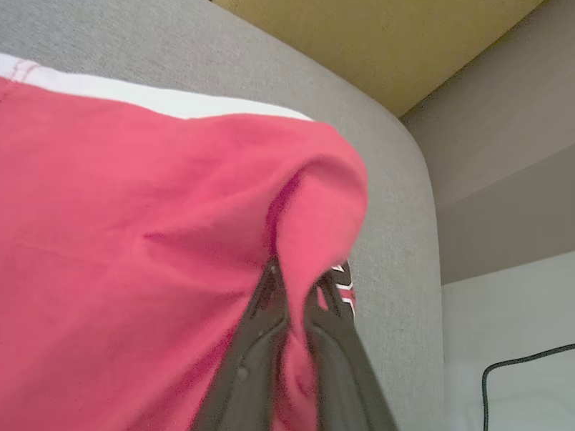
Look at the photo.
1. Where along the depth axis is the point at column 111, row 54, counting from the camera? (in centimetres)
25cm
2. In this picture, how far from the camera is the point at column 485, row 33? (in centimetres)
38cm
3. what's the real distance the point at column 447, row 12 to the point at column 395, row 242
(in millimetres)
243mm
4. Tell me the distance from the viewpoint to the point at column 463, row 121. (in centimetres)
45cm
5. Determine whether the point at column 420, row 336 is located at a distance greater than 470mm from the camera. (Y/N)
N
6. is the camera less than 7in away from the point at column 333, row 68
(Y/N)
N
